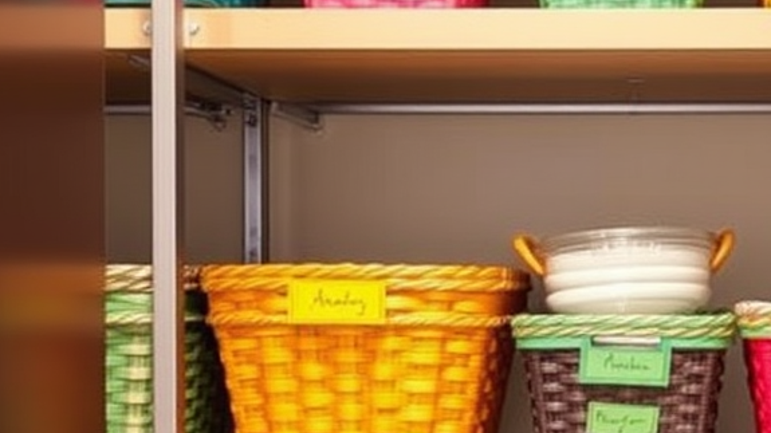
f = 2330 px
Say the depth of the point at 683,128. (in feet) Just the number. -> 8.2
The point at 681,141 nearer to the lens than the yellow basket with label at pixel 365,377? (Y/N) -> N
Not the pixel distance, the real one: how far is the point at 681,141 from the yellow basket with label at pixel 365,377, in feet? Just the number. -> 1.8
